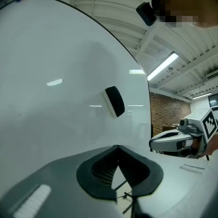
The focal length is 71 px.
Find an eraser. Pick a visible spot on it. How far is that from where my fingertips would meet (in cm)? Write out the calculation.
Where the fingertips would meet: at (123, 145), depth ~ 11.0 cm
Eraser: at (114, 101), depth ~ 27.4 cm
Forward = object depth - fingertip depth = 27.4 - 11.0 = 16.4 cm
Right of the fingertips ~ -2.1 cm
Down from the fingertips ~ -9.6 cm
Straight-line distance = sqrt(forward**2 + right**2 + down**2) = sqrt(16.4**2 + (-2.1)**2 + (-9.6)**2) = 19.1 cm
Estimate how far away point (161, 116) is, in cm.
246.4
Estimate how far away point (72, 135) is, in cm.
16.6
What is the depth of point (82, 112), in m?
0.20
